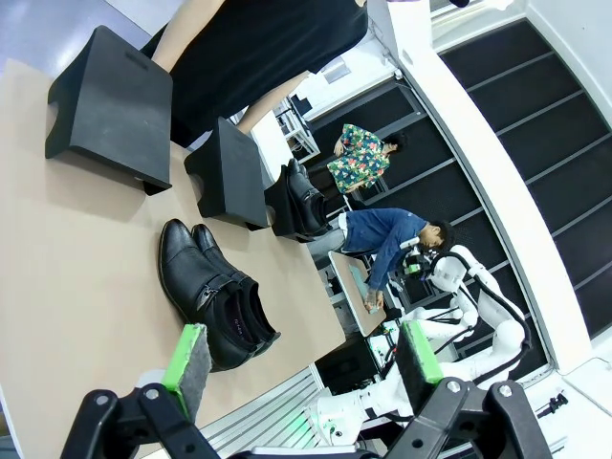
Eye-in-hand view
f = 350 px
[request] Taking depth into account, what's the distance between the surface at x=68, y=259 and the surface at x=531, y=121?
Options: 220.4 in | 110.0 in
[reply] 220.4 in
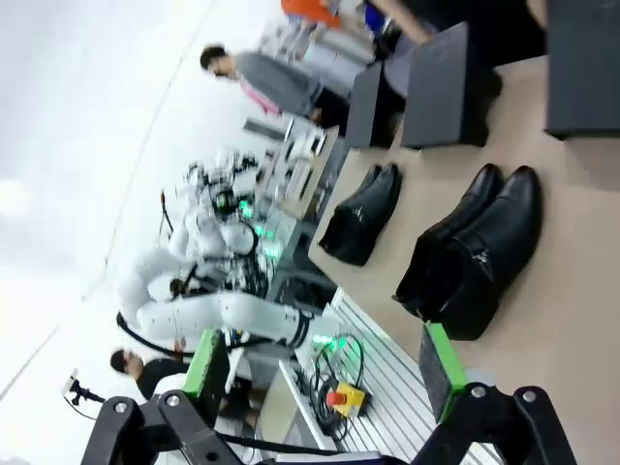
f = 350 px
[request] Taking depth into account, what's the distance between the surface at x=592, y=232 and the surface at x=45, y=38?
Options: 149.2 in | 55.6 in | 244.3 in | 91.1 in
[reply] 244.3 in
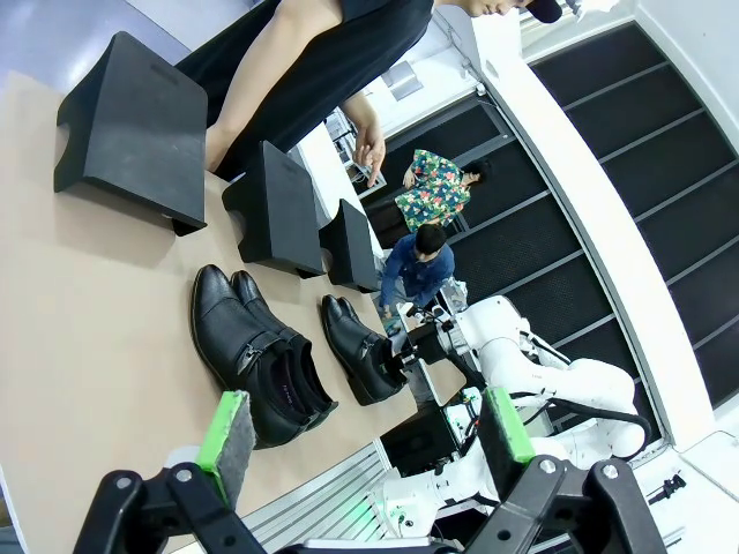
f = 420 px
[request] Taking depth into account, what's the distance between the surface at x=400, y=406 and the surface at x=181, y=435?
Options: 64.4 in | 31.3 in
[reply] 31.3 in
